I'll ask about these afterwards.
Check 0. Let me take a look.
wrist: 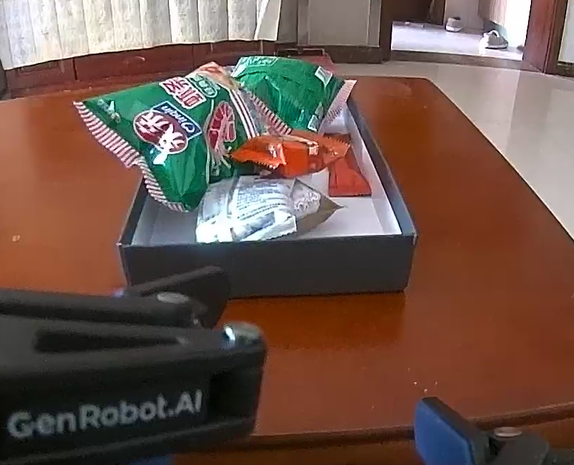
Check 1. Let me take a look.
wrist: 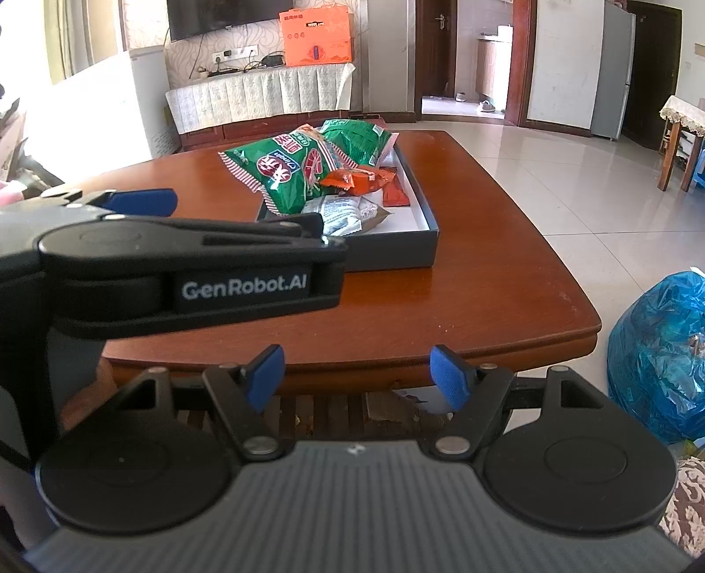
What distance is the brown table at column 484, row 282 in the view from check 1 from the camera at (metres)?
0.3 m

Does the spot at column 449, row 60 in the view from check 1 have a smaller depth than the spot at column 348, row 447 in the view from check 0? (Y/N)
N

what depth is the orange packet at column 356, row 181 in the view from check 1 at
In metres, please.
0.3 m

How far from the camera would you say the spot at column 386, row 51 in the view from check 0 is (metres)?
2.4 m

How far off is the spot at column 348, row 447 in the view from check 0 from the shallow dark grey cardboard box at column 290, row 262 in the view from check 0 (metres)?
0.1 m

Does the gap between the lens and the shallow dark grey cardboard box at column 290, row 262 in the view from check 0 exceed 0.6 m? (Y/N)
N

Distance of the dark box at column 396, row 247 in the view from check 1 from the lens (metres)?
0.3 m

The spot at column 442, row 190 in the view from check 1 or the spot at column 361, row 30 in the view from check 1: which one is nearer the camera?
the spot at column 442, row 190 in the view from check 1

